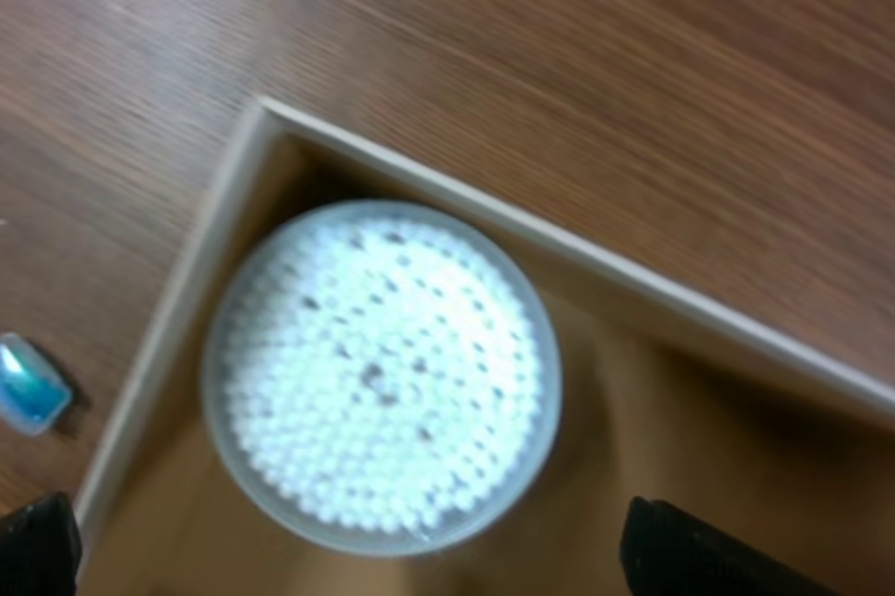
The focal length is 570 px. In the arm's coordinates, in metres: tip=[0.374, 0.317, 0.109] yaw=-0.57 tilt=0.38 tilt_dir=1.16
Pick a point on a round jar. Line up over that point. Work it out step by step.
Round jar: at (379, 379)
Spot straight below the gripper: (374, 455)
Gap right in the picture ≈ 0.001 m
Gap up in the picture ≈ 0.019 m
Picture right, in the arm's axes = (cos(yaw), sin(yaw)) = (cos(-0.57), sin(-0.57)) = (0.842, -0.540)
Picture up, in the arm's axes = (-sin(yaw), cos(yaw)) = (0.540, 0.842)
Move = gap right × picture right + gap up × picture up = 0.001 × (0.842, -0.540) + 0.019 × (0.540, 0.842) = (0.011, 0.015) m
New position = tip + move = (0.374, 0.317) + (0.011, 0.015) = (0.385, 0.332) m
Length of the move = √(0.011² + 0.015²) = 0.019 m
Lined up before the move (within 0.02 m)? 0.019 < 0.02, so yes
